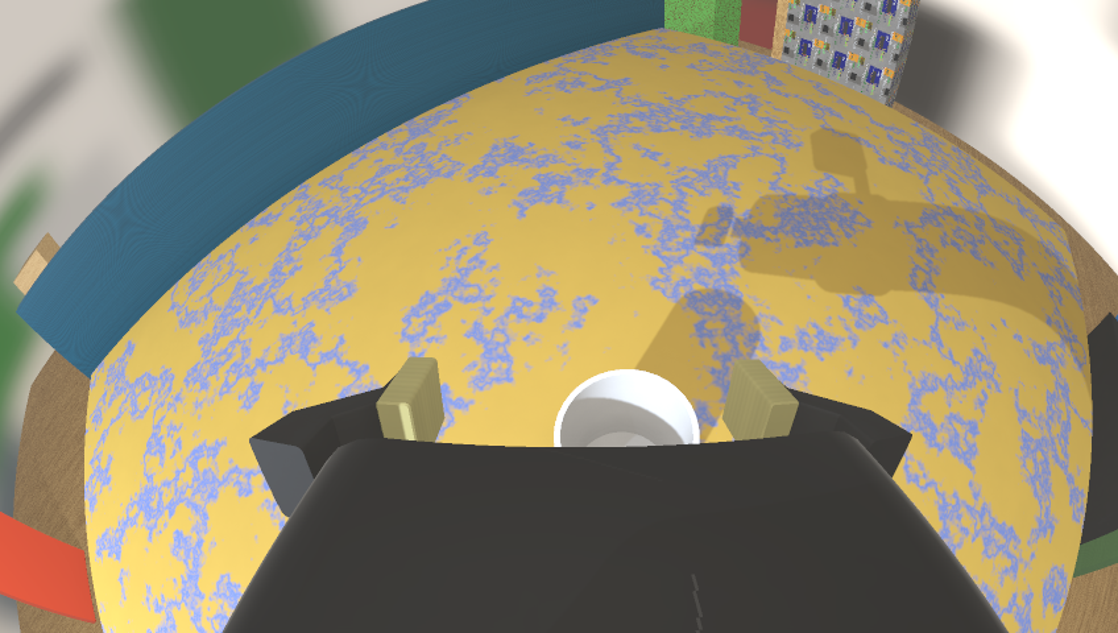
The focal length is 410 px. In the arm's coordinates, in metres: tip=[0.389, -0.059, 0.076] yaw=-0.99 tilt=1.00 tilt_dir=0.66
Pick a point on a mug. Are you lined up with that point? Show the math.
Mug: at (625, 413)
Spot straight below the gripper: (598, 497)
Gap right in the image ~ 0.018 m
Gap up in the image ~ 0.044 m
Image right, in the arm's axes = (cos(yaw), sin(yaw)) = (cos(-0.99), sin(-0.99)) = (0.549, -0.836)
Image up, in the arm's axes = (-sin(yaw), cos(yaw)) = (0.836, 0.549)
Move = gap right * image right + gap up * image up = 0.018 * (0.549, -0.836) + 0.044 * (0.836, 0.549) = (0.047, 0.009) m
New position = tip + move = (0.389, -0.059) + (0.047, 0.009) = (0.436, -0.050) m
Distance to move = sqrt(0.047**2 + 0.009**2) = 0.048 m
Lined up (within 0.02 m)? 0.048 >= 0.02, so no
